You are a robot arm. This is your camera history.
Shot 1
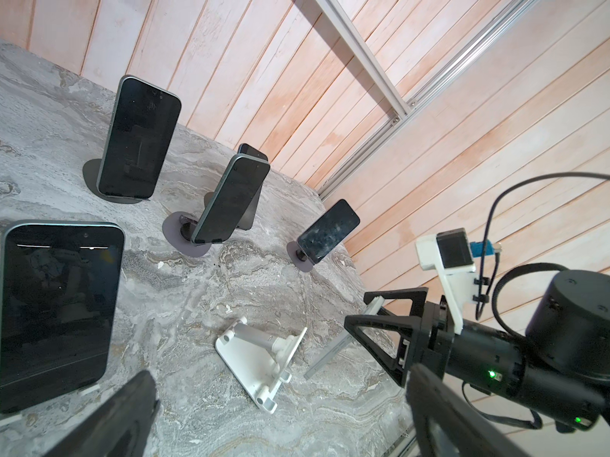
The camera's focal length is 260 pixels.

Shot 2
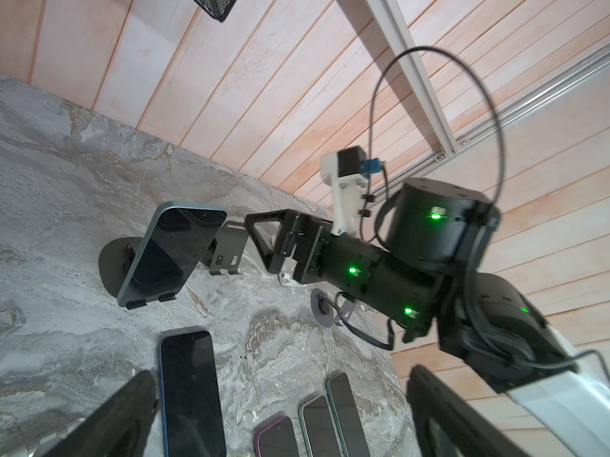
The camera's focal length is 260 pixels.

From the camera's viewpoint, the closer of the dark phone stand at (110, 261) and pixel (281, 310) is the dark phone stand at (110, 261).
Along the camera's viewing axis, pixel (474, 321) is 208 mm out.
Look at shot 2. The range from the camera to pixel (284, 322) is 482 mm.
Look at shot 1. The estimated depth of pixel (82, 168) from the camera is 343 mm.
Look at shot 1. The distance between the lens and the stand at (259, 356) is 371 mm.
